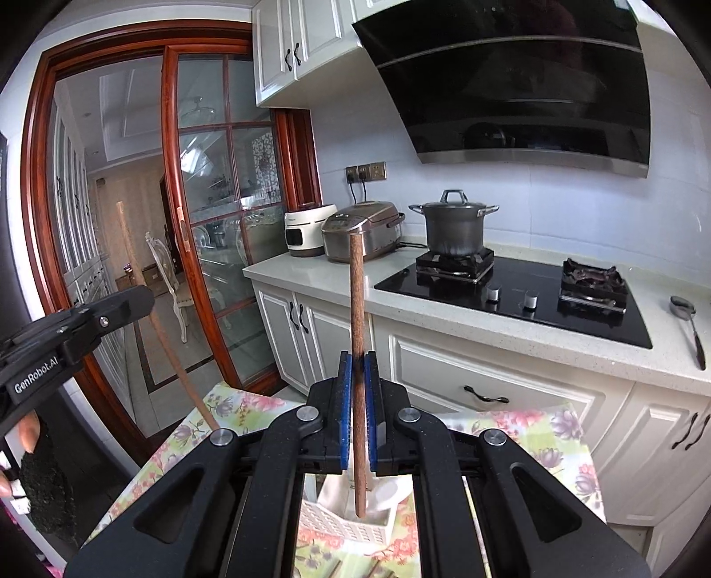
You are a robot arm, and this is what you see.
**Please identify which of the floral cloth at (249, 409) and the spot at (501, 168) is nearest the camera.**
the floral cloth at (249, 409)

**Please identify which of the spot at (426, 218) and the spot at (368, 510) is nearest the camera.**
the spot at (368, 510)

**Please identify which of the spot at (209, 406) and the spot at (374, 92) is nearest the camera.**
the spot at (209, 406)

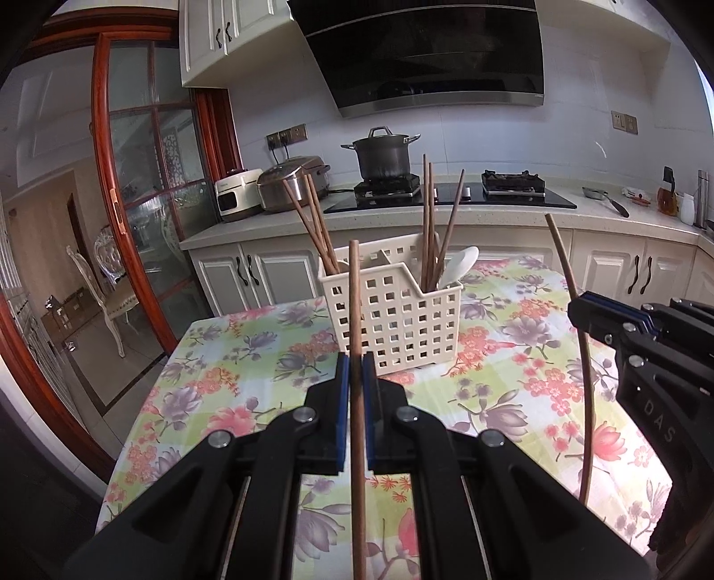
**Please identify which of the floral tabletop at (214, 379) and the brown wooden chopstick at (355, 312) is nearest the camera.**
the brown wooden chopstick

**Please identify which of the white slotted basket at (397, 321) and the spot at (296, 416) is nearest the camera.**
the spot at (296, 416)

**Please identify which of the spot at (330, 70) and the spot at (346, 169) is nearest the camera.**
the spot at (330, 70)

